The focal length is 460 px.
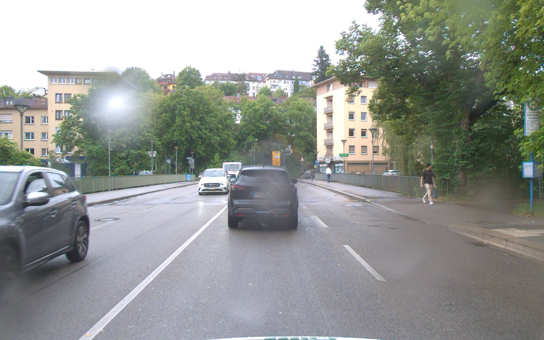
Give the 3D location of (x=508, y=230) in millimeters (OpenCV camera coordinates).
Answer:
(5204, 1356, 10260)

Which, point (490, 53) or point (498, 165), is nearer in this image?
point (490, 53)

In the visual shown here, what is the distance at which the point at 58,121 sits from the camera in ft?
257

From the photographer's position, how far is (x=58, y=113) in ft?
258

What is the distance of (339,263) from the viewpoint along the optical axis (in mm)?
7603

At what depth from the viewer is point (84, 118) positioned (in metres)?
63.5

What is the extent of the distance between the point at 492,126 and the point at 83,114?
56746 millimetres

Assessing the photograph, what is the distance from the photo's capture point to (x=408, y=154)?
6535 cm

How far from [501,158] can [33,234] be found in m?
21.8

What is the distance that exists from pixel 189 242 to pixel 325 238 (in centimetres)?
296

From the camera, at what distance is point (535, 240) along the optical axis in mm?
8921

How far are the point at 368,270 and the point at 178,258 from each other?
126 inches

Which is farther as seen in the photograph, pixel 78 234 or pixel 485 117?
pixel 485 117

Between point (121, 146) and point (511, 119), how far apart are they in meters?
61.3

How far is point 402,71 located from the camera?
22633 mm

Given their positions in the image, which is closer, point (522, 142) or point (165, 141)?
point (522, 142)

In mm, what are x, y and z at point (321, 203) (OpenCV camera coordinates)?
(2077, 1574, 20937)

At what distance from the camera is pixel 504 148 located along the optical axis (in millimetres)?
20691

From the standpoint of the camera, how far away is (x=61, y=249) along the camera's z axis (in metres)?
7.12

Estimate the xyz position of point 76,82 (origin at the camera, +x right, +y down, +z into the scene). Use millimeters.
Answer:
(-34444, -13878, 78832)

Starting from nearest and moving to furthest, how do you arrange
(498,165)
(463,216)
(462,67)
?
(463,216)
(462,67)
(498,165)

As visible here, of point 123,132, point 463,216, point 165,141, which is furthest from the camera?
point 165,141

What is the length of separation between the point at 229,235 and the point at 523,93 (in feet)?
38.1
